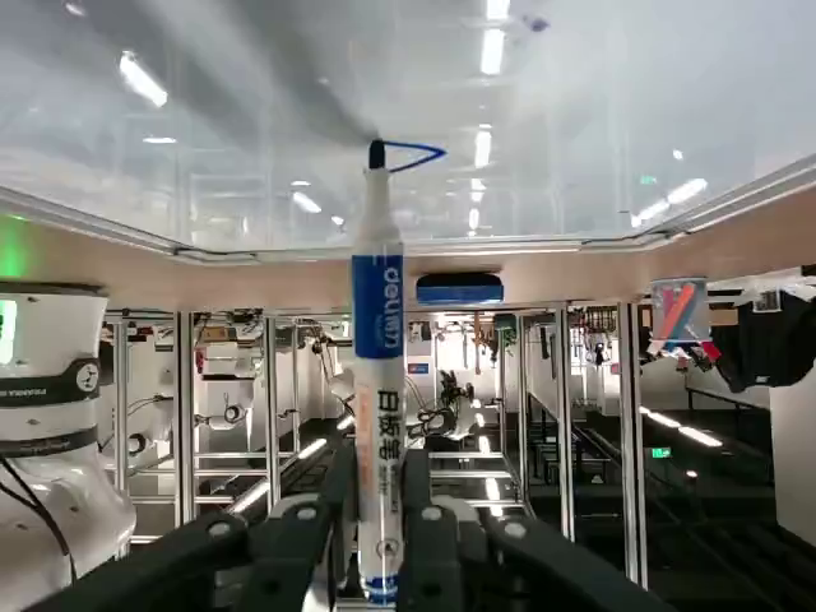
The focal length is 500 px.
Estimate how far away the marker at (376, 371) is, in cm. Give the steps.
Real size ≈ 1.2 cm
Edge pixels: (356, 372), (403, 371)
Size in the image = √((403 − 356)² + (372 − 371)²) = 47 px
Depth = focal length × real size / size in the image = 500 × 1.2 / 47 = 12.8 cm
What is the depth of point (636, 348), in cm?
127.0
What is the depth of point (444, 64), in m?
0.10
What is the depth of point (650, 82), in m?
0.11
